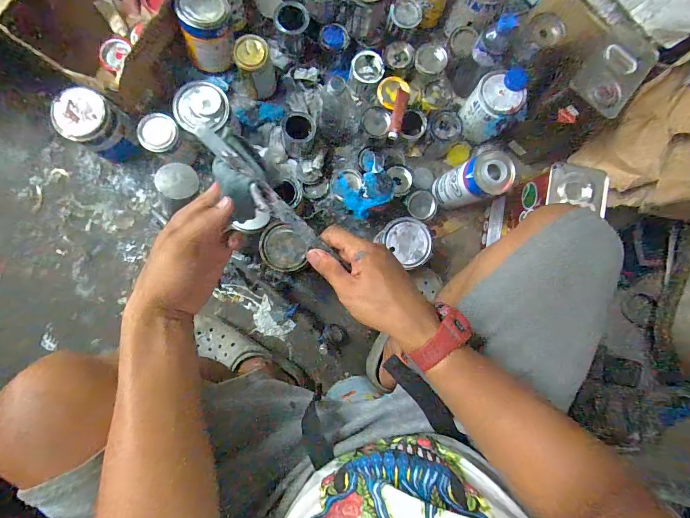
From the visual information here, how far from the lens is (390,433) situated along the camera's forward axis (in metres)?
0.403

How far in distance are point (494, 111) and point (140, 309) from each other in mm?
725

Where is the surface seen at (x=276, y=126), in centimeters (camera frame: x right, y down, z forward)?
(-15.6, -30.0, 78.8)

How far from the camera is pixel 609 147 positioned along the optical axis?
0.694 meters

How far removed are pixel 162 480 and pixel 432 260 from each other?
675 mm

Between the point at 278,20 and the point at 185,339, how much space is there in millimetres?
706

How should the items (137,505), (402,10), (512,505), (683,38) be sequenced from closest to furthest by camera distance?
(137,505)
(512,505)
(683,38)
(402,10)

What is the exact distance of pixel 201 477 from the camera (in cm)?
31.5

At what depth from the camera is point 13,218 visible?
75.9cm

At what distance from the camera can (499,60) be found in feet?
2.372

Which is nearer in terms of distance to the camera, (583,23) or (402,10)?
(583,23)

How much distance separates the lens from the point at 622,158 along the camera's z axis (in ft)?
2.239

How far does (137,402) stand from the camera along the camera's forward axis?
0.306 metres

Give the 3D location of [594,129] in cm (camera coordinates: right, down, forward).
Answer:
(47.5, -24.7, 66.4)

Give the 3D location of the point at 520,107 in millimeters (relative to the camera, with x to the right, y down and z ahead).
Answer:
(363, -314, 723)

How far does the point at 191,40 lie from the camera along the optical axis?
0.702m

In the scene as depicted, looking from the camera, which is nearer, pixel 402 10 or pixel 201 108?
pixel 201 108

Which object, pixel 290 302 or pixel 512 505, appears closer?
pixel 512 505

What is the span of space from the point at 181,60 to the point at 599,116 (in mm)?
821

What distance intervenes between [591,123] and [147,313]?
783mm

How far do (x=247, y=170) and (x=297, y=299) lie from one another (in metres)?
0.459

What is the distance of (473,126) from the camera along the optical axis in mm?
769

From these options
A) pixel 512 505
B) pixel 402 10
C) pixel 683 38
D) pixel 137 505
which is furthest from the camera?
pixel 402 10
